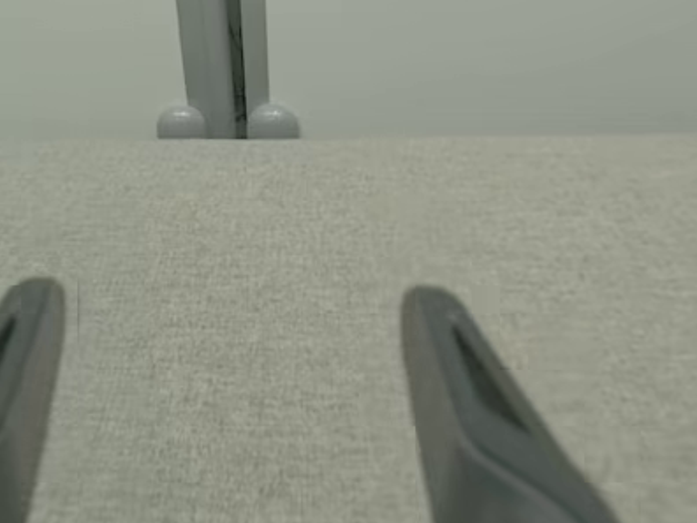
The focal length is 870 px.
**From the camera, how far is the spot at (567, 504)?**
3.1 inches

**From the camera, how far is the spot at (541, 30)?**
24.4 inches

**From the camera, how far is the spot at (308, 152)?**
14.0 inches

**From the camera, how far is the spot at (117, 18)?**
24.1 inches

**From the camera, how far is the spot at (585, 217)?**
11.9 inches

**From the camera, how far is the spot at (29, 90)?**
25.3 inches

